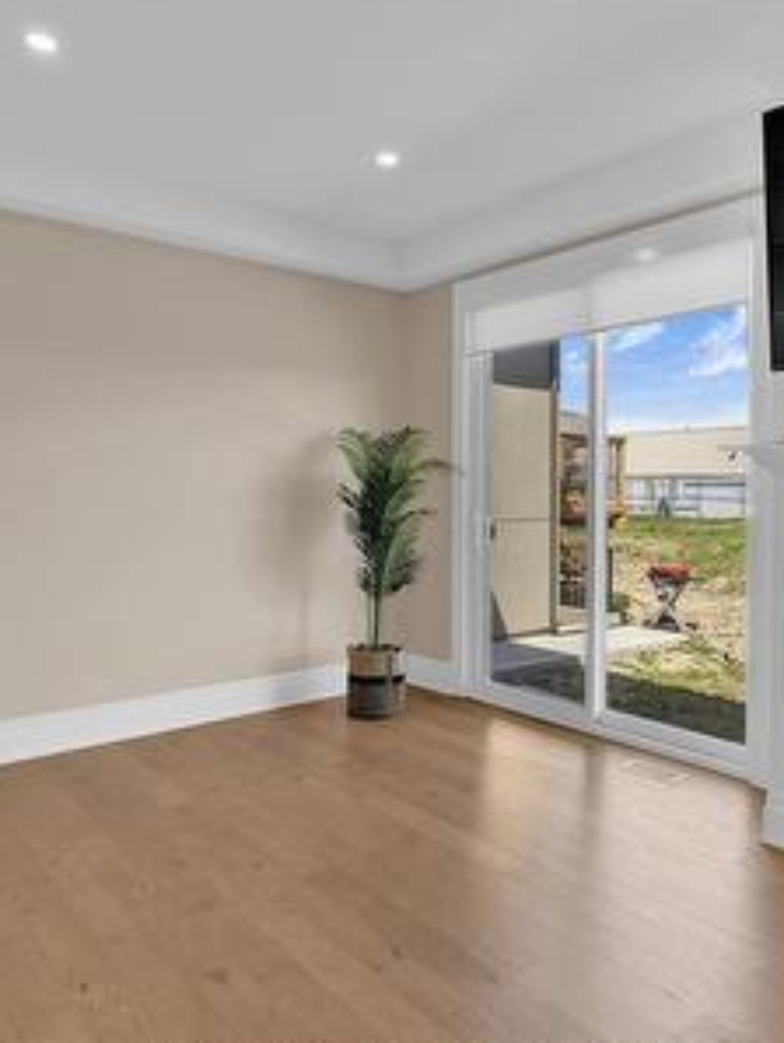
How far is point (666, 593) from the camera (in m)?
4.14
